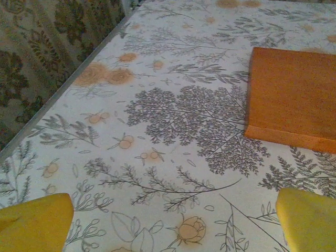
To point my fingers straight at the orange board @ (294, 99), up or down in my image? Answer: up
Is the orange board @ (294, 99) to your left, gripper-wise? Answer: no
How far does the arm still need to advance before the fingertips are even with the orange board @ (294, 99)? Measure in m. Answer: 0.108
